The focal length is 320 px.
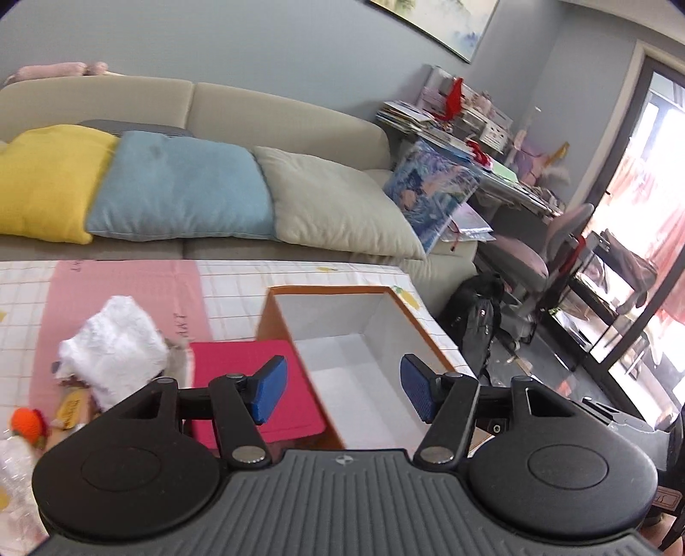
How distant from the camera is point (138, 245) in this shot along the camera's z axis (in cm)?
55.0

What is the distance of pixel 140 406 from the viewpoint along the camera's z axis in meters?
0.075

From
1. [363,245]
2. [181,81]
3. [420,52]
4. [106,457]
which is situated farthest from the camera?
[420,52]

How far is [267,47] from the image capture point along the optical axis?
107.9 cm

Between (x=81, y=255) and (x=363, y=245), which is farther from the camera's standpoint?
(x=363, y=245)

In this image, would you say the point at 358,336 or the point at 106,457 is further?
the point at 358,336

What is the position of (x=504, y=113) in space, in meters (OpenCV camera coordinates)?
(1.150, -1.220, 1.821)

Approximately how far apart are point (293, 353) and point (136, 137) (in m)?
0.738

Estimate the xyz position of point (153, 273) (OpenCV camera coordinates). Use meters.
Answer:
(-0.341, -0.021, 0.500)

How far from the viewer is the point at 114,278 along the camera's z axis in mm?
450

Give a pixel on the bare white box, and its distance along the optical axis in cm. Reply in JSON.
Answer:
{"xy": [364, 342], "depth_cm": 56.3}

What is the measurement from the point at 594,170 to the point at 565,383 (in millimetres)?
1398

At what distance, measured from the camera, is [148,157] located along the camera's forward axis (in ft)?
1.937

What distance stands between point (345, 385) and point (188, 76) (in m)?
1.337

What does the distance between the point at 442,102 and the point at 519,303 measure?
1.265 metres

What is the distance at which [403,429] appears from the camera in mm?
438

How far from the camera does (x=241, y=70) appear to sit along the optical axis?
110.2 centimetres

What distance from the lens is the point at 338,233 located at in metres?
0.732
